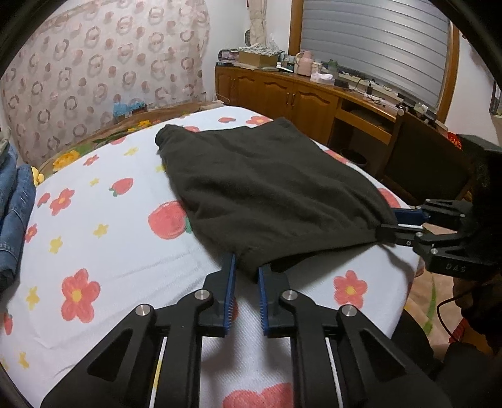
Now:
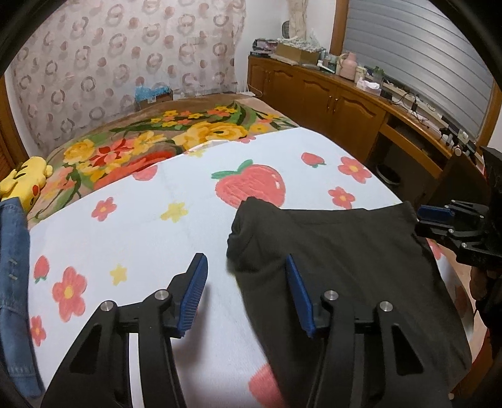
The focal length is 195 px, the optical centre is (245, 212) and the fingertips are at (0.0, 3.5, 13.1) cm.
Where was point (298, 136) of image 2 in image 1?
[222, 109]
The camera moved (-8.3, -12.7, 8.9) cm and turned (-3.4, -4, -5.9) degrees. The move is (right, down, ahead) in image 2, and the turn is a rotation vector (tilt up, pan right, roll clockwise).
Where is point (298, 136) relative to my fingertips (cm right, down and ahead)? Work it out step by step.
Match in image 1: (222, 109)
Lens distortion: too large to triangulate
Depth ≈ 28.5 cm
Right of the camera ≈ 8.4 cm
Down from the camera ≈ -12.1 cm
From the fingertips = (right, down, depth) - fingertips = (8.4, -12.1, 28.5) - (0.0, 3.5, 13.1) = (8.4, -15.6, 15.4) cm
If I closed now, would that point be between the fingertips? no
